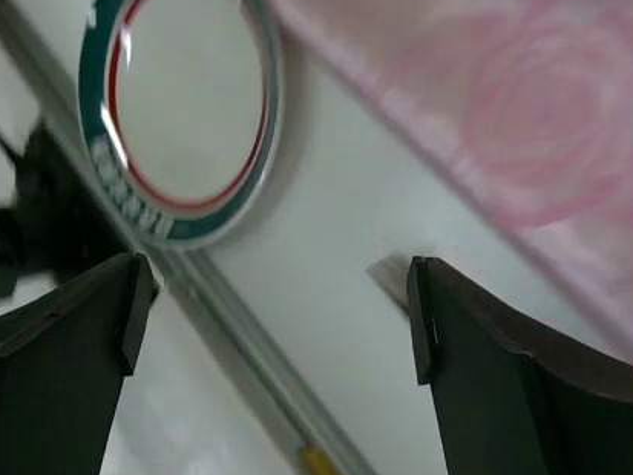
Pixel (379, 192) and pixel (187, 196): distance (inches)? A rough figure will do. Leave out the unit.
Answer: 6
The plate at (180, 89) and pixel (287, 343): distance (inches)? A rough figure will do. Leave out the unit.
Answer: 7
Pixel (503, 229) and pixel (85, 431): distance (inches)? A rough figure will do. Leave out the unit.
Answer: 8
Pixel (345, 409) and pixel (261, 22): distance (inches)? A rough figure will do. Leave out the unit.
Answer: 9
I'm trying to figure out if the plate at (180, 89) or pixel (503, 229) is closer to the camera. Which?
Answer: pixel (503, 229)
Let me know the depth of pixel (345, 409). Measure in inches. A rough figure will do. Leave out the unit.
Answer: 14
Is distance camera to pixel (187, 196) smaller than 7.6 in? Return a boolean.
Answer: False
Please tell me the depth of pixel (261, 22) as seen from the camera. Measure in inches. A rough figure will do. Leave out the unit.
Answer: 13
